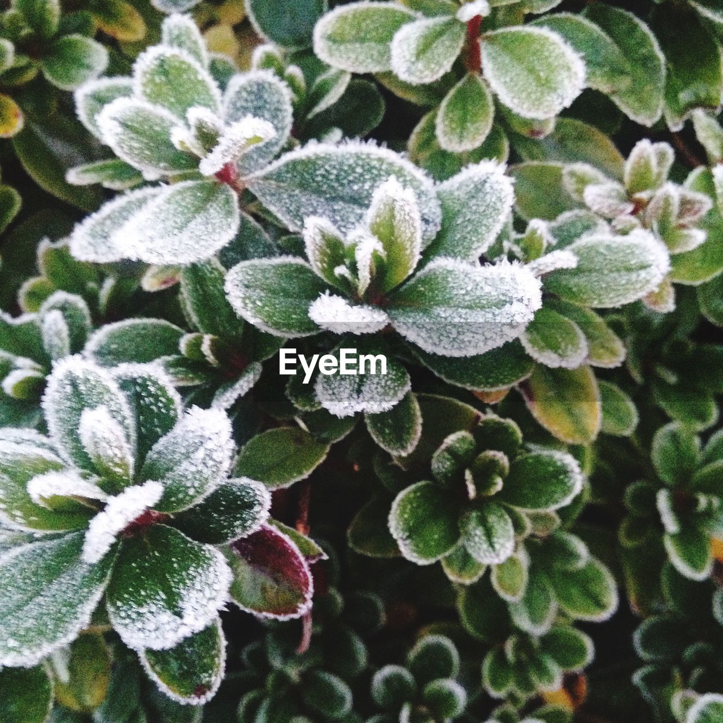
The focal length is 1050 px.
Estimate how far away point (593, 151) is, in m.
0.168
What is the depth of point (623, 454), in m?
0.183
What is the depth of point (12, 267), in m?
0.179
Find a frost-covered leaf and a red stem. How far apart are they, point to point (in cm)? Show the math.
Frost-covered leaf: at (338, 184), depth ≈ 13.6 cm
Red stem: at (474, 46), depth ≈ 15.3 cm
Gap in the image plane ≈ 3.0 cm
Depth gap = 15.3 − 13.6 = 1.7 cm
Total distance = √(gap in the image plane² + depth gap²) = √(3.0² + 1.7²) = 3.4 cm
